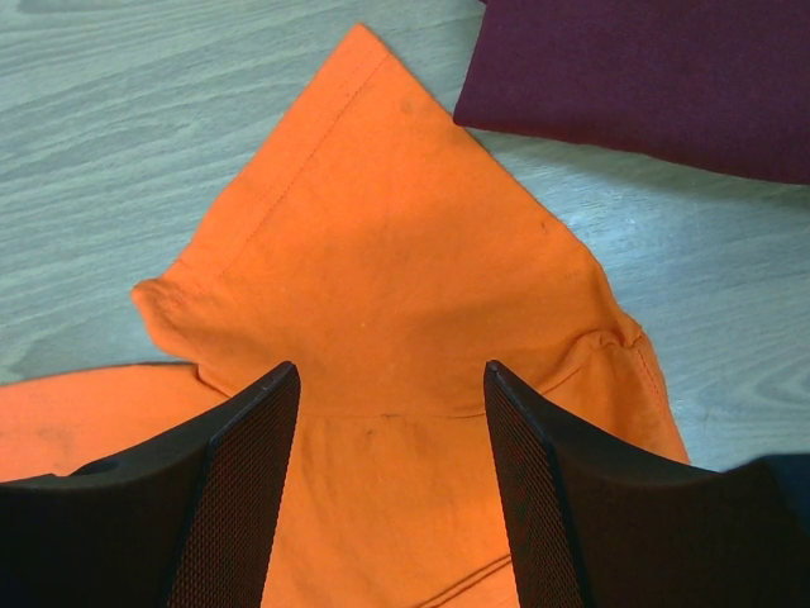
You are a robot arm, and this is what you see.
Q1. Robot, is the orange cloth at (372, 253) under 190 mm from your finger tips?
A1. yes

